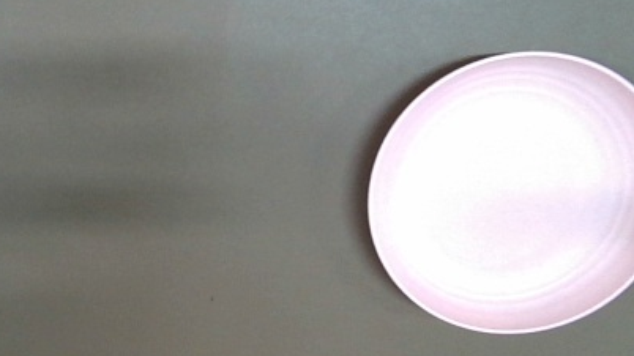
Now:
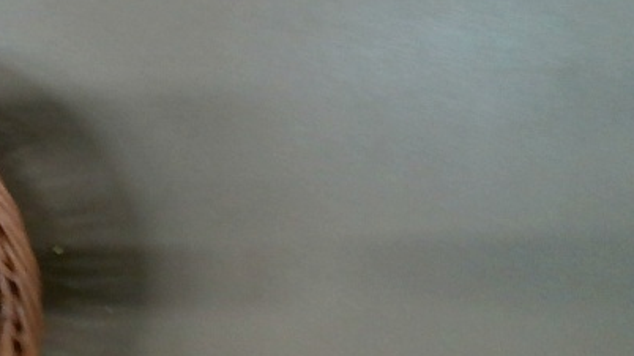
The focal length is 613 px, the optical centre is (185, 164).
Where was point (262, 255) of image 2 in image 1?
[26, 116]
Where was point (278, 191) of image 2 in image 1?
[35, 70]
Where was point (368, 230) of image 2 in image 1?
[96, 100]
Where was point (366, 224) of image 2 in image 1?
[95, 95]
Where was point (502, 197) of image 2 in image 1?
[185, 78]
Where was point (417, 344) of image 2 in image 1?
[131, 181]
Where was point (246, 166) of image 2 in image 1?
[13, 51]
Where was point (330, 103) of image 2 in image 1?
[68, 7]
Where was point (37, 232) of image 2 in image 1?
out of view
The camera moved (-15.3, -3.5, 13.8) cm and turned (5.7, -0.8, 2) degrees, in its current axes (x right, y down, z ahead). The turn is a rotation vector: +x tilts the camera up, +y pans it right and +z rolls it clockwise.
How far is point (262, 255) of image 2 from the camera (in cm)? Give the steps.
In image 1: (26, 116)
Lens distortion: small
Corrected for the turn = (26, 116) rotated by (-5.7, 0.8, -2) degrees = (35, 183)
Shift in x = 35 - 262 = -227 px
Pixels from centre = 35 - 185 = -150 px
Depth = (focal length * move right - pixels from centre * move ahead) / shift = (613 * (-15.3) - (-150) * 13.8) / (-227) = (-9378.9 - (-2070)) / (-227) = -7308.9 / (-227) = 32.2 cm
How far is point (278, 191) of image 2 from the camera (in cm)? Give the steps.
In image 1: (35, 70)
Lens distortion: small
Corrected for the turn = (35, 70) rotated by (-5.7, 0.8, -2) degrees = (43, 137)
Shift in x = 43 - 278 = -235 px
Pixels from centre = 43 - 185 = -142 px
Depth = (focal length * move right - pixels from centre * move ahead) / shift = (613 * (-15.3) - (-142) * 13.8) / (-235) = (-9378.9 - (-1959.6)) / (-235) = -7419.3 / (-235) = 31.6 cm
